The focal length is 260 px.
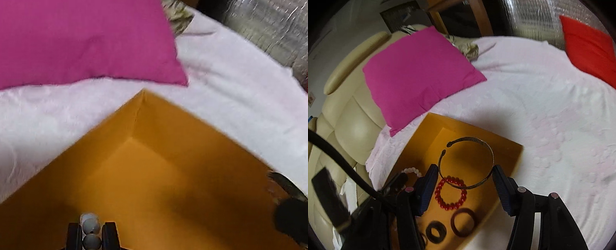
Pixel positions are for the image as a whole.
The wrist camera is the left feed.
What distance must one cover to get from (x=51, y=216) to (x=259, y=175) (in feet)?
0.571

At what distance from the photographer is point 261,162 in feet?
0.663

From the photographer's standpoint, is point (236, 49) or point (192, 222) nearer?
point (192, 222)

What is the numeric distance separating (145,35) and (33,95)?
0.606 feet

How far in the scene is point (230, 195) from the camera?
23.0 centimetres

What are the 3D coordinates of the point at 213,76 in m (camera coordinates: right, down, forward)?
(0.127, -0.104, 0.523)

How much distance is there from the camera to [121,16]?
32.9cm

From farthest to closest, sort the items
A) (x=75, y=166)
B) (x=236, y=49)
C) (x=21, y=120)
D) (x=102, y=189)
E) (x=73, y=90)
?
(x=236, y=49), (x=73, y=90), (x=21, y=120), (x=102, y=189), (x=75, y=166)

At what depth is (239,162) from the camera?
21.3cm

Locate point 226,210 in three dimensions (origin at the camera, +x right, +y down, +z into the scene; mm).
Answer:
(72, 78, 230)

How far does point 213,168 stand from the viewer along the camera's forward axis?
228mm

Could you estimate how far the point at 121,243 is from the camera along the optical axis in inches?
6.64

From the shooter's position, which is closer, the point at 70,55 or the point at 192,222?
the point at 192,222

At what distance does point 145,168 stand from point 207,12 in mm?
856

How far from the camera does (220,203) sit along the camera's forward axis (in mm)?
233

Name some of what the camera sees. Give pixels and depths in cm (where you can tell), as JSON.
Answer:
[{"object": "orange box", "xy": [192, 170], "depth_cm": 24.1}, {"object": "beaded bracelet", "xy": [91, 245]}]

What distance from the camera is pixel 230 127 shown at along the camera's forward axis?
0.383 m

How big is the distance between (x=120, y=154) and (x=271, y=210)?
0.154 metres
